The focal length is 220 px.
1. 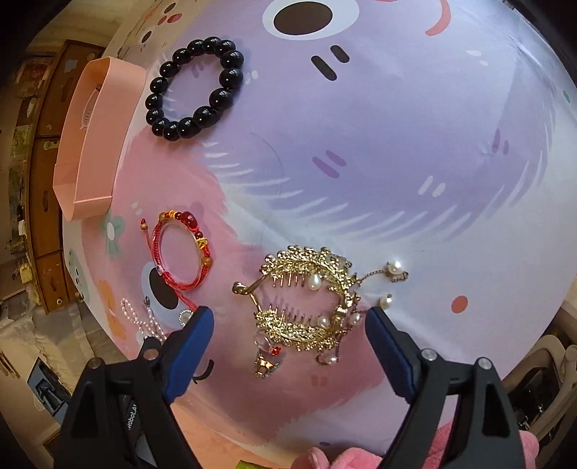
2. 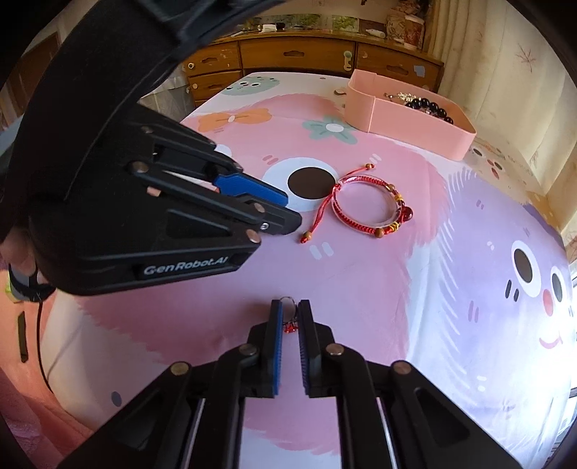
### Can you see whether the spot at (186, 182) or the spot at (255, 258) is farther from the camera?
the spot at (255, 258)

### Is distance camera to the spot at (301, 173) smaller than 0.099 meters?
no

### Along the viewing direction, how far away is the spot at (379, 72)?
roughly 0.600 meters

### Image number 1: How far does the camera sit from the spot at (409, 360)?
roughly 0.067 meters

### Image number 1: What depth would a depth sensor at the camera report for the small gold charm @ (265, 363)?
roughly 0.150 meters

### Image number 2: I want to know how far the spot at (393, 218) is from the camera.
roughly 0.159 meters

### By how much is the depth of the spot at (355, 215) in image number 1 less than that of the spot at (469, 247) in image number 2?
0.033 meters

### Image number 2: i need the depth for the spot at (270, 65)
roughly 0.702 meters

